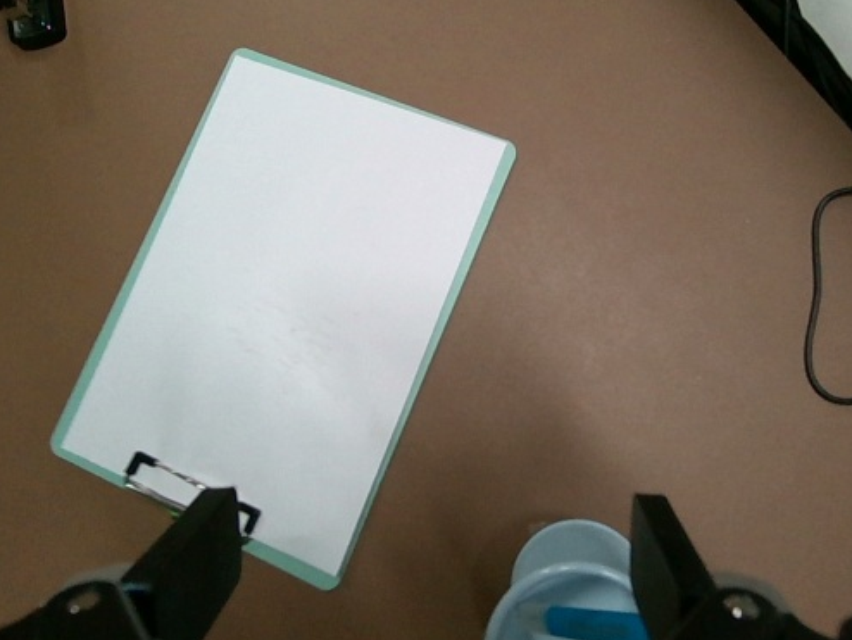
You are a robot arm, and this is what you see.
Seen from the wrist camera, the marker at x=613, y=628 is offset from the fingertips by 71 millimeters right.
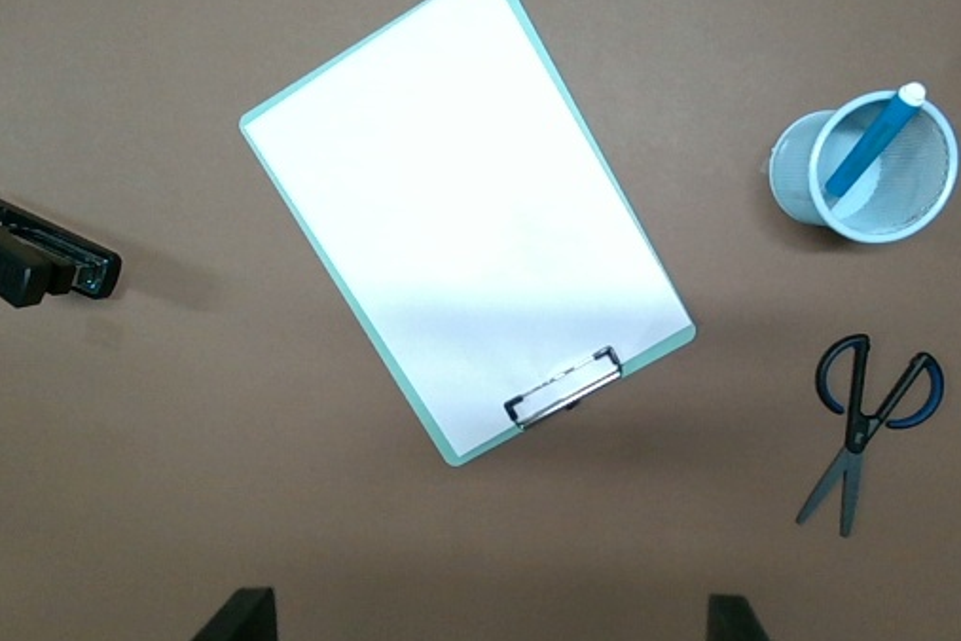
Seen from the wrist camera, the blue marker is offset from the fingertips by 217 millimeters right.
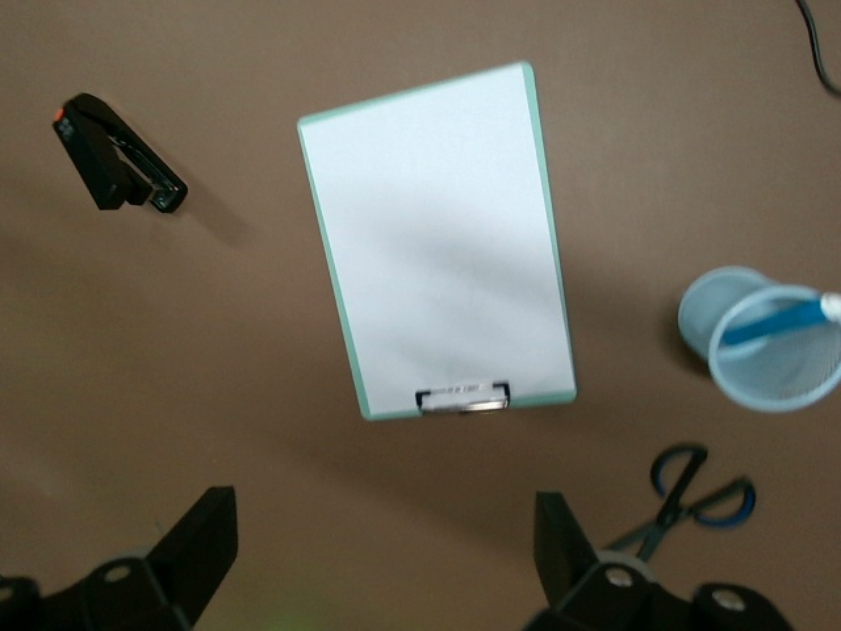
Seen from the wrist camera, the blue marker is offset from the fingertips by 268 millimeters right.
